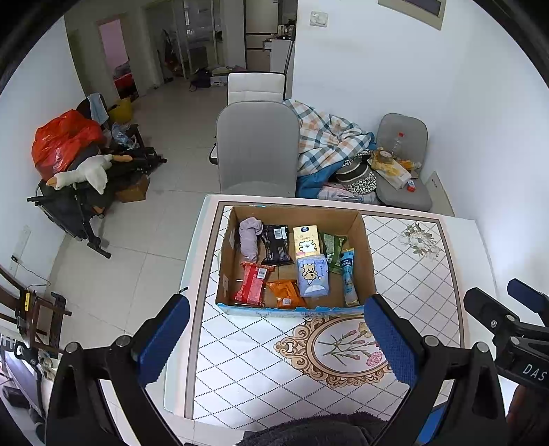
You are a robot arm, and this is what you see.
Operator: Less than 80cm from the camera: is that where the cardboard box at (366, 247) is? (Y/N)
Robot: Y
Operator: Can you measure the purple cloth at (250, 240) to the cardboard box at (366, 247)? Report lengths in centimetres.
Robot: approximately 26.9cm
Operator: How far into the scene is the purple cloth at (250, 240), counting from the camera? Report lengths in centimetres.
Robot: approximately 50.3cm
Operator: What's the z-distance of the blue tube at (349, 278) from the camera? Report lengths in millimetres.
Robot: approximately 465mm
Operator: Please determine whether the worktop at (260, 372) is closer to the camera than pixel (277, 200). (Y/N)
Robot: Y
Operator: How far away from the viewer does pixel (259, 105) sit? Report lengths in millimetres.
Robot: approximately 766mm
